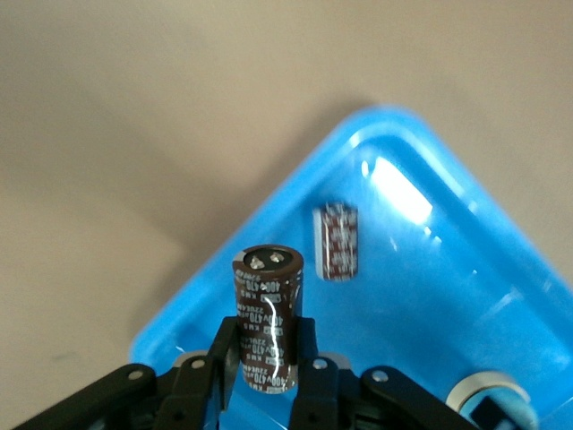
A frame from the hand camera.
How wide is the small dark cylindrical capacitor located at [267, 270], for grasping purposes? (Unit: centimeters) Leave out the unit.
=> 2.4
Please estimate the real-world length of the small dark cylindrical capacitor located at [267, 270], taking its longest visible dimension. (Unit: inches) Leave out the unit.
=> 2.5
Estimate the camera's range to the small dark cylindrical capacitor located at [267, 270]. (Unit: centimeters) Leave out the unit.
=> 13.8
